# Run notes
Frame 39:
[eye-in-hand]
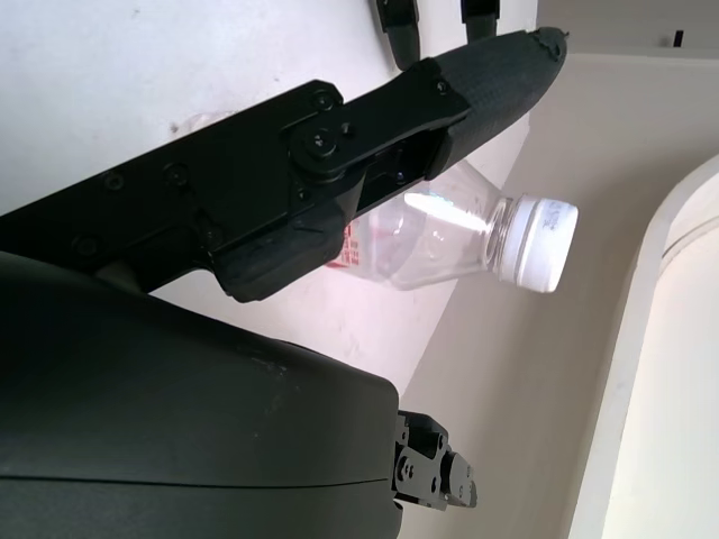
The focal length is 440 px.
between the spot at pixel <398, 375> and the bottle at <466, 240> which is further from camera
I think the spot at pixel <398, 375>.
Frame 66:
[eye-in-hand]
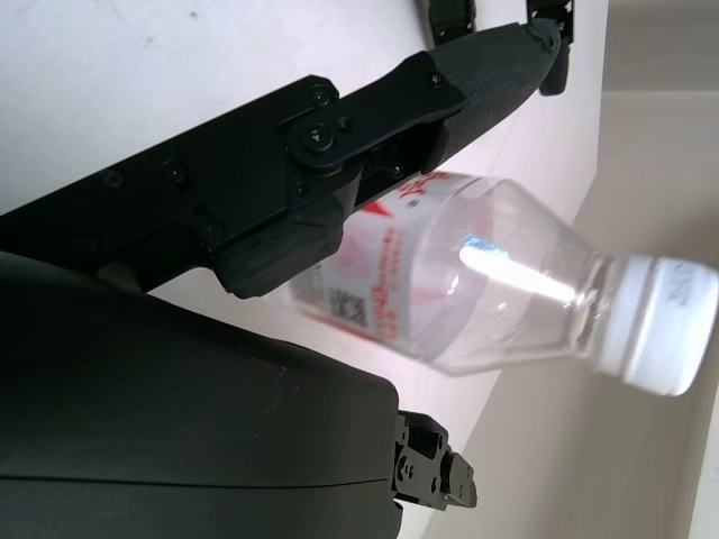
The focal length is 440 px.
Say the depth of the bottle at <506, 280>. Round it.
About 4 inches.
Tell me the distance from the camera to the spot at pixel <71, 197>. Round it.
Somewhere near 3 inches.
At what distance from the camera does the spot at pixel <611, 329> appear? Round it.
The camera is 4 inches from the spot at pixel <611, 329>.
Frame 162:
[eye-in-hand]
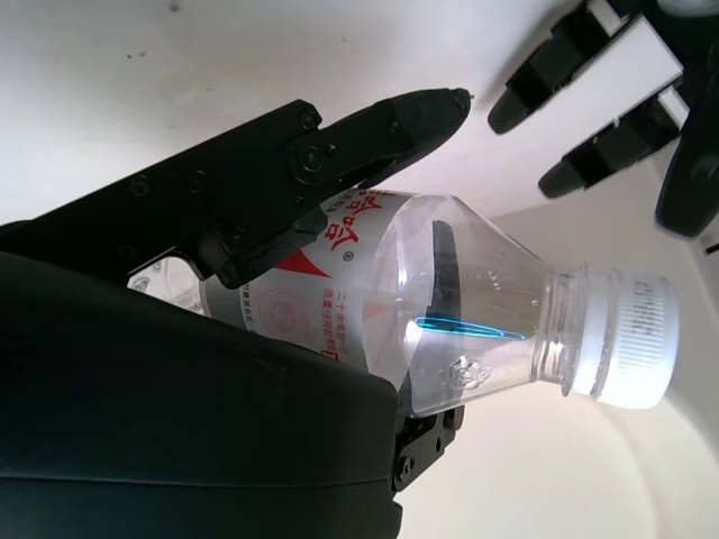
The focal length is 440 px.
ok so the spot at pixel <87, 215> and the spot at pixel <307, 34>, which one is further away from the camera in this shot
the spot at pixel <307, 34>
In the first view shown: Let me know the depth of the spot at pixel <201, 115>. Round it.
About 8 inches.
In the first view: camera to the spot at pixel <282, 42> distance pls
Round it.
9 inches or so.
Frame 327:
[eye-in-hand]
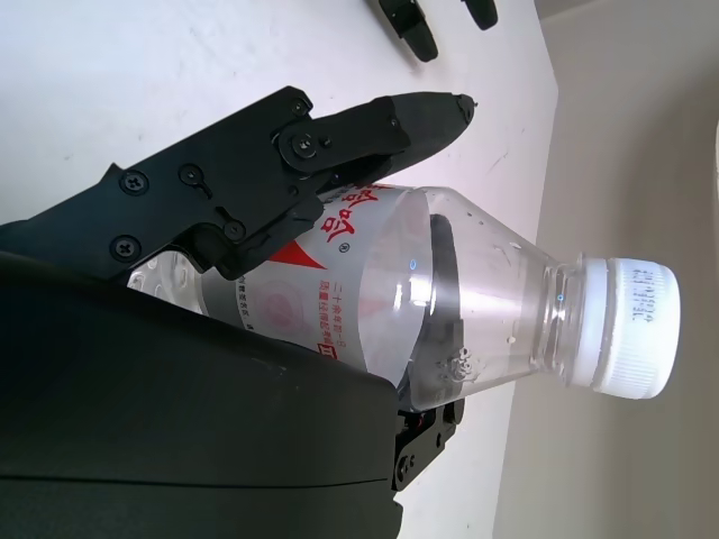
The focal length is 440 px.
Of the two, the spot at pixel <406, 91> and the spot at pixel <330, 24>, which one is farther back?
Farther: the spot at pixel <406, 91>
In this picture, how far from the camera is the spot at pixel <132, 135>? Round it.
It's roughly 8 inches from the lens.
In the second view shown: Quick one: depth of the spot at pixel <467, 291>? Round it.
Roughly 4 inches.
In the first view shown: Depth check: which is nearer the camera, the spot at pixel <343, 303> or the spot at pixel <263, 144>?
Going with the spot at pixel <263, 144>.
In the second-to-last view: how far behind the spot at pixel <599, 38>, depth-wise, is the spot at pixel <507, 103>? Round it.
2 inches behind.
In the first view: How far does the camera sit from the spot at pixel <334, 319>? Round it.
Its depth is about 16 inches.
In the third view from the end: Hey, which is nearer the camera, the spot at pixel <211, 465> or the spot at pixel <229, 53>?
I'd say the spot at pixel <211, 465>.
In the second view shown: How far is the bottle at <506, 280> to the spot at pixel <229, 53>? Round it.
Just about 5 inches.
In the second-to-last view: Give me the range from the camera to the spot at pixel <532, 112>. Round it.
It's 10 inches away.
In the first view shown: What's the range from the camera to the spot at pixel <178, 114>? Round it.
It's about 8 inches away.
